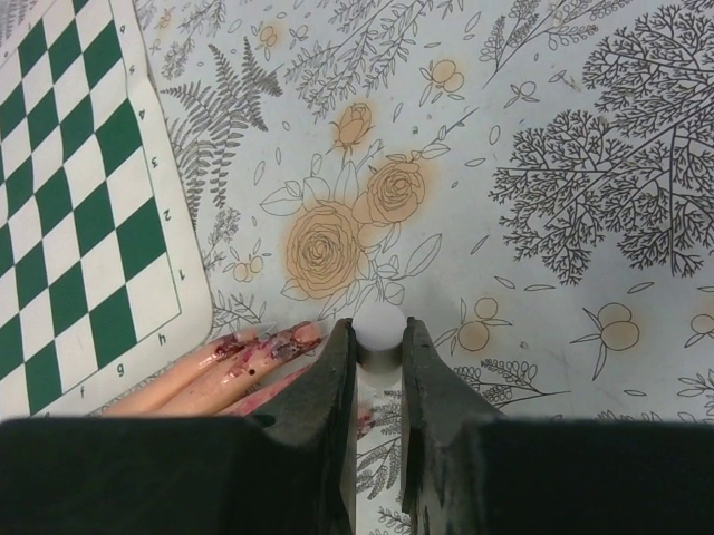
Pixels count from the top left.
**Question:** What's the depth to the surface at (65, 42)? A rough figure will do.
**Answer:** 14 inches

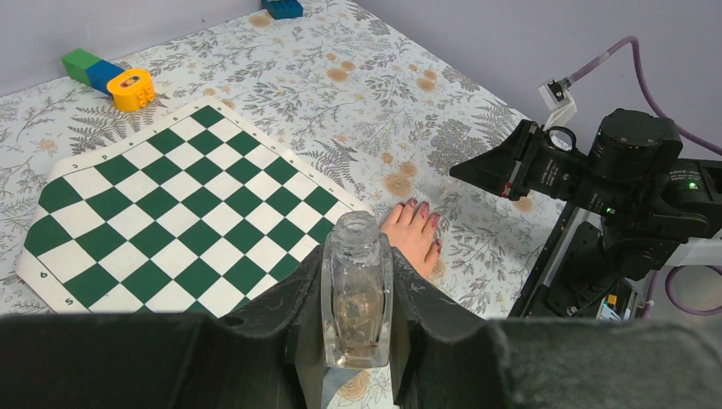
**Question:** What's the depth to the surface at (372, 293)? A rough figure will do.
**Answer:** 4 inches

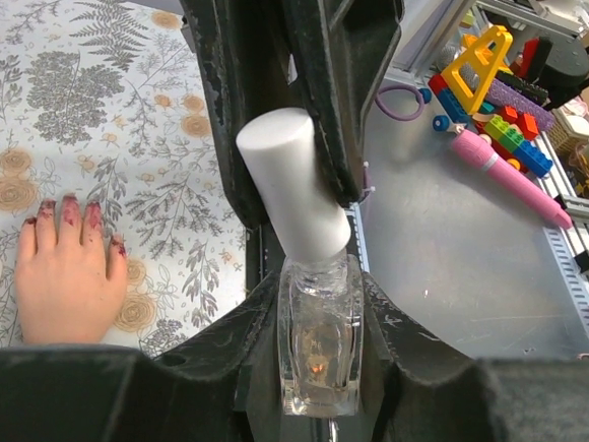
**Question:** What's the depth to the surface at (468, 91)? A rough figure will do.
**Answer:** 28 inches

